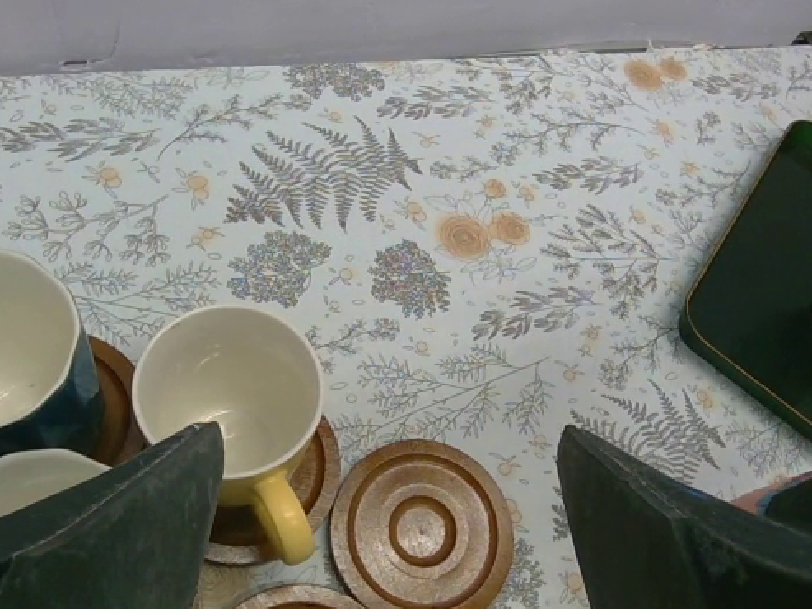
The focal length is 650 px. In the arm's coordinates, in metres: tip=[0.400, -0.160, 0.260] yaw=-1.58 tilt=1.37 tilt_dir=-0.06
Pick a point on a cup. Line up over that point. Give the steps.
Cup: at (233, 366)
Going straight down, the gripper lands at: (311, 558)
Error right in the image ≈ -0.043 m
Error up in the image ≈ 0.091 m
Image right, in the arm's axes = (cos(yaw), sin(yaw)) = (cos(-1.58), sin(-1.58)) = (-0.009, -1.000)
Image up, in the arm's axes = (-sin(yaw), cos(yaw)) = (1.000, -0.009)
Move = error right × image right + error up × image up = -0.043 × (-0.009, -1.000) + 0.091 × (1.000, -0.009) = (0.091, 0.042) m
Goal = tip + move = (0.400, -0.160) + (0.091, 0.042) = (0.491, -0.118) m
Distance to move = √(0.091² + 0.042²) = 0.100 m
Lined up already (within 0.02 m)? 0.100 ≥ 0.02, so no
